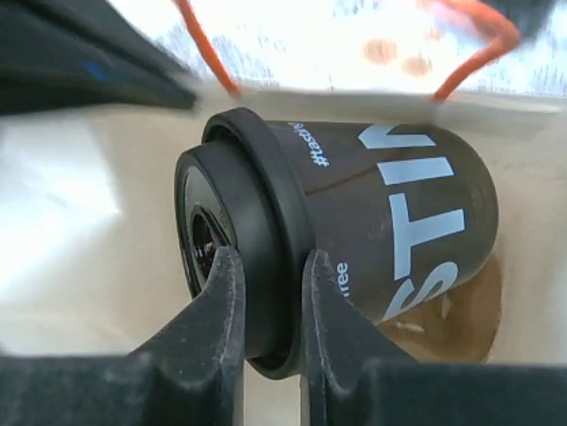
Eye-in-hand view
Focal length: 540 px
<question>the camera and the spot at pixel <530, 223> less than 0.1 m apart? (yes/no)</question>
<answer>no</answer>
<question>camera to the spot at pixel <273, 345> distance pls
No need to be exact.</question>
<answer>Somewhere near 0.15 m.</answer>
<question>Could you check which is nearer to the camera, the spot at pixel <386, 31> or the spot at pixel <79, 149>?</question>
<answer>The closer one is the spot at pixel <79, 149>.</answer>
<question>Next, the distance between the spot at pixel <386, 31> and the spot at pixel <418, 10>. No need to be exact.</question>
<answer>They're about 0.04 m apart.</answer>
